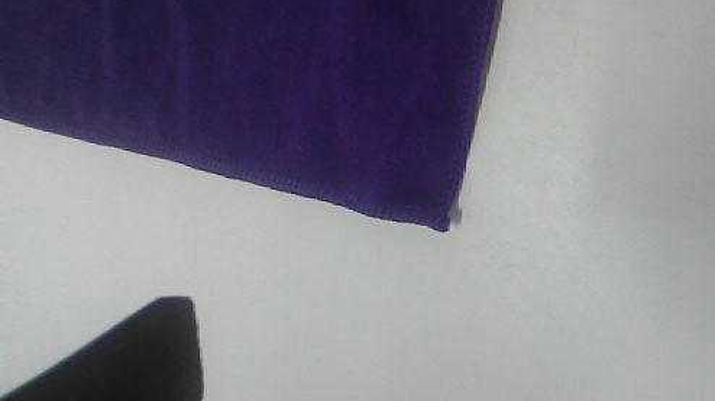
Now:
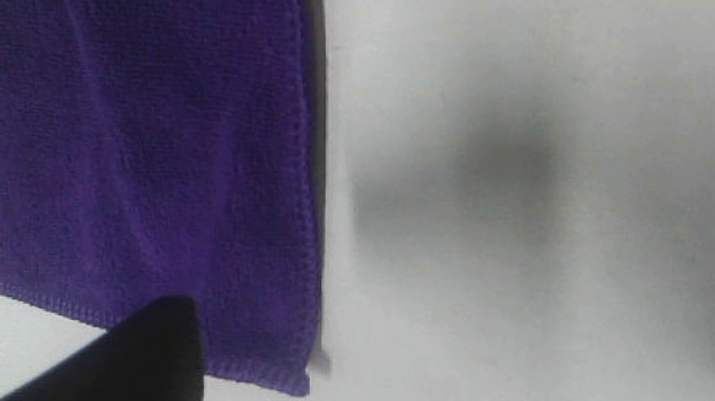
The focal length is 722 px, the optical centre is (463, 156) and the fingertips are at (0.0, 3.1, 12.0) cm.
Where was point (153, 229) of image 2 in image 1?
[353, 119]
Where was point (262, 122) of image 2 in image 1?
[454, 48]
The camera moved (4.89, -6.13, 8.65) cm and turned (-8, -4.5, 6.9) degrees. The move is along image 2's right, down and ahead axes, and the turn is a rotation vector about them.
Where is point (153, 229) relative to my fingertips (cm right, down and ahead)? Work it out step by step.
Match in image 1: (353, 119)
Lens distortion: small
Without the rotation = (353, 119) rotated by (8, 4.5, -6.9) degrees = (399, 28)
Disparity in x = 399 - 153 = 246 px
Pixels from centre = 399 - 463 = -64 px
Depth = (focal length * move right - pixels from centre * move ahead) / disparity = (722 * 4.89 - (-64) * 8.65) / 246 = (3530.58 - (-553.6)) / 246 = 4084.18 / 246 = 16.6 cm
Right of the camera = (x - centre x) * depth / focal length = (153 - 463) * 16.6 / 722 = -7.1 cm
Down from the camera = (y - centre y) * depth / focal length = (229 - 156) * 16.6 / 722 = 1.7 cm
From the fingertips = (right, down, depth) - fingertips = (-7.1, 1.7, 16.6) - (0.0, 3.1, 12.0) = (-7.1, -1.4, 4.6) cm
Would closing now pinch that exact spot? no
